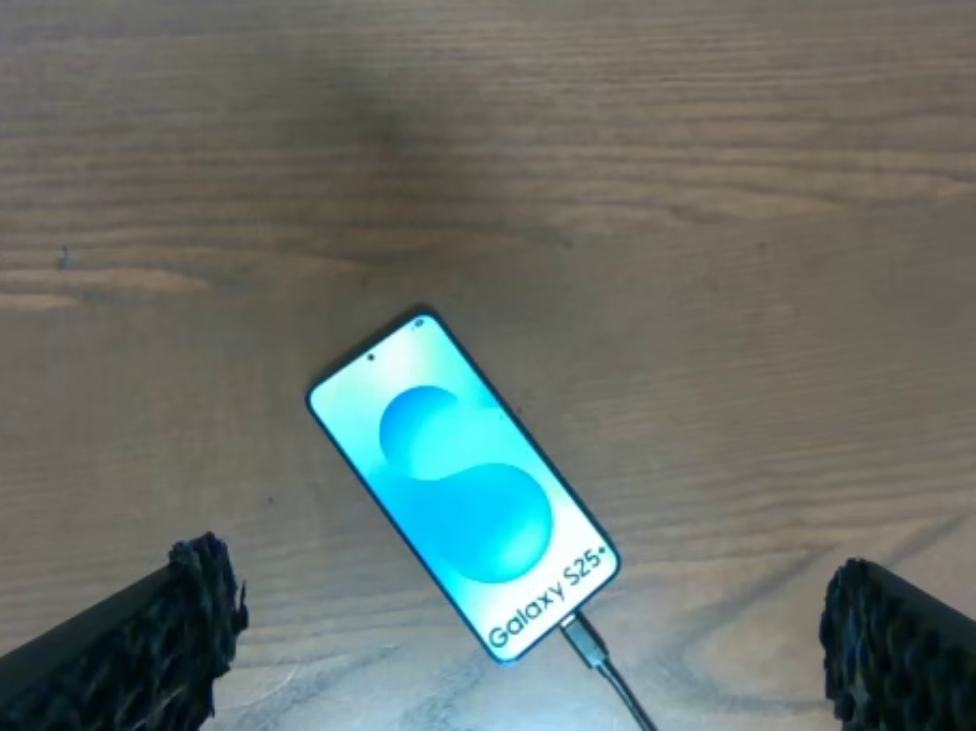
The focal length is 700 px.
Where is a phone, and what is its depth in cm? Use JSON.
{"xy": [509, 543], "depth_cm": 31.9}
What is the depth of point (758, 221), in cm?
38.8
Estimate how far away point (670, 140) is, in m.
0.391
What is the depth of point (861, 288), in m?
0.388
